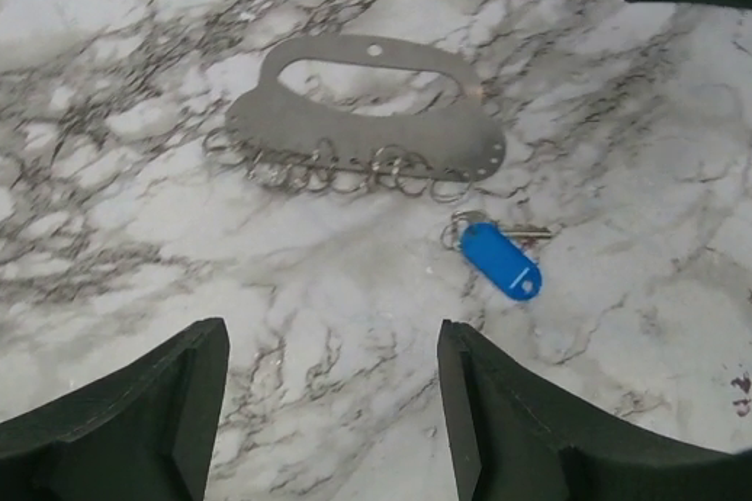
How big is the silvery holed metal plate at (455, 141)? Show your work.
Physical size ≈ 13.3 cm
Edges: (246, 93), (486, 115)
Apparent size = √((486 − 246)² + (115 − 93)²) = 241 px
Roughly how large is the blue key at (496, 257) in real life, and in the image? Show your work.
Physical size ≈ 5.0 cm
Edges: (466, 228), (536, 296)
Apparent size = √((536 − 466)² + (296 − 228)²) = 98 px
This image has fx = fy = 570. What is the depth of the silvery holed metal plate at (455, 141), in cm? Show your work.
Distance from the camera = focal length × physical size / apparent size = 570 × 13.3 / 241 = 31.5 cm
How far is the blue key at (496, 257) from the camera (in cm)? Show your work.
Distance from the camera = focal length × physical size / apparent size = 570 × 5.0 / 98 = 29.1 cm
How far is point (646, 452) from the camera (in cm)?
6.7
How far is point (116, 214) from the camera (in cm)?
29.5
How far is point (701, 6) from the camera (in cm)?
33.5
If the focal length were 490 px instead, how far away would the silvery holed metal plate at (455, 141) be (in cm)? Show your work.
Distance from the camera = focal length × physical size / apparent size = 490 × 13.3 / 241 = 27.0 cm
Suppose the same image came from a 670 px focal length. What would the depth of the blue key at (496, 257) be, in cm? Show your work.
Distance from the camera = focal length × physical size / apparent size = 670 × 5.0 / 98 = 34.2 cm
